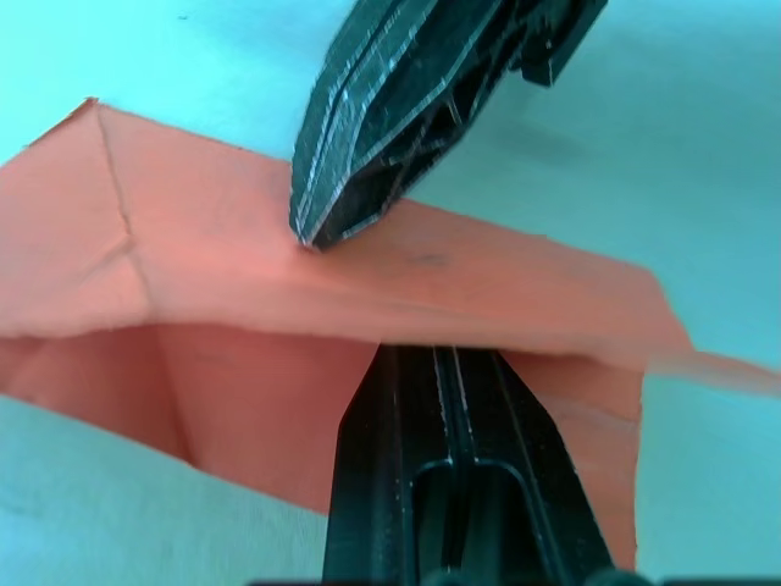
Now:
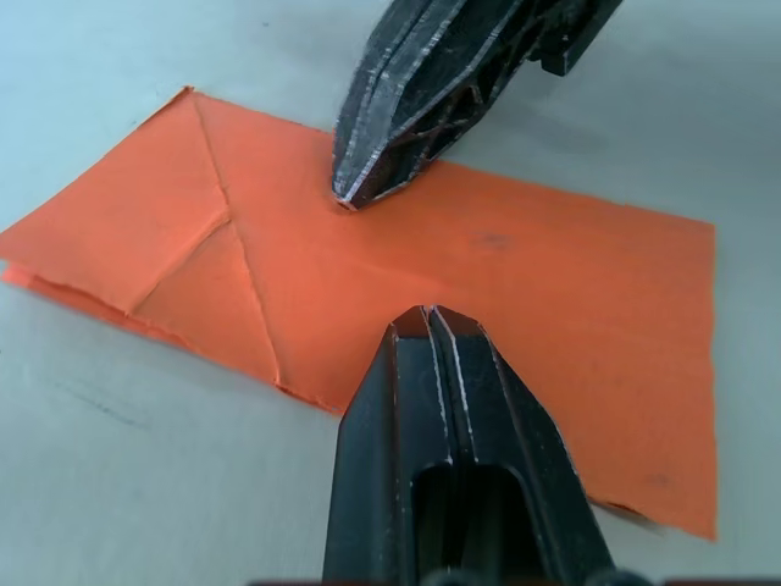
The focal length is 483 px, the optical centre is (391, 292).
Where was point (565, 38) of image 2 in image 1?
[549, 44]
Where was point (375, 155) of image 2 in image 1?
moved
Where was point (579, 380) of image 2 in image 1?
hidden
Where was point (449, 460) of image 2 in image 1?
on the gripper
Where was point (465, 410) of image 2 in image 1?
on the gripper
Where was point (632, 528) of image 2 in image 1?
out of view
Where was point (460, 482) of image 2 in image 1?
on the gripper
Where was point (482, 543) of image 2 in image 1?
on the gripper
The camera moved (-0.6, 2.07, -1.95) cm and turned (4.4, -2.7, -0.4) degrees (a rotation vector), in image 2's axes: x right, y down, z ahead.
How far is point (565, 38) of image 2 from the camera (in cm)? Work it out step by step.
In image 1: (549, 44)
Lens distortion: small
Corrected for the turn = (549, 44) rotated by (-4.4, 2.7, 0.4) degrees = (570, 87)
Shift in y = 87 - 38 = 49 px
Pixels from centre = 87 - 292 = -205 px
Depth = (focal length * move down - pixels from centre * move ahead) / shift = (483 * 2.07 - (-205) * (-1.95)) / 49 = (999.81 - 399.75) / 49 = 600.06 / 49 = 12.2 cm
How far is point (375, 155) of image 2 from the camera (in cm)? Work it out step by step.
In image 1: it moved, so can't triangulate
Estimated depth ~ 10.7 cm
